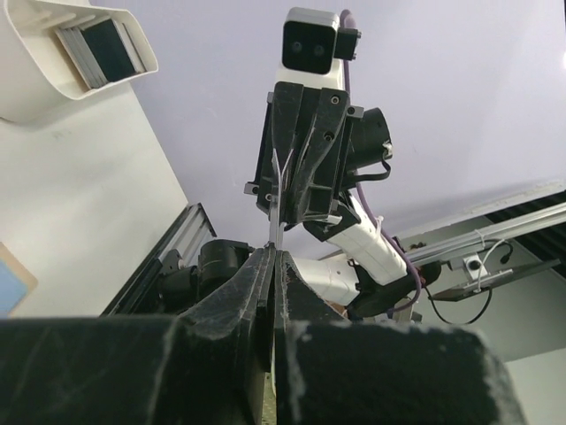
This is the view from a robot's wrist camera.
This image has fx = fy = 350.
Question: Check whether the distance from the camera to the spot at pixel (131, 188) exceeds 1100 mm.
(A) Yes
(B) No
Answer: B

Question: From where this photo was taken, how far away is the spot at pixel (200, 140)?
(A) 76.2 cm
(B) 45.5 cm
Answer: A

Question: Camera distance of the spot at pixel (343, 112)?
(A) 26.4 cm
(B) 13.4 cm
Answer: A

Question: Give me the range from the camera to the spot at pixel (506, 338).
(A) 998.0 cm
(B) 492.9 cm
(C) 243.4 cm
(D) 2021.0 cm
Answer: C

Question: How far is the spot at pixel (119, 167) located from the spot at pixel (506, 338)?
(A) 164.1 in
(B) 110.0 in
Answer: B

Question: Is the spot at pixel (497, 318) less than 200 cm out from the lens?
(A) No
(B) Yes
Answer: A

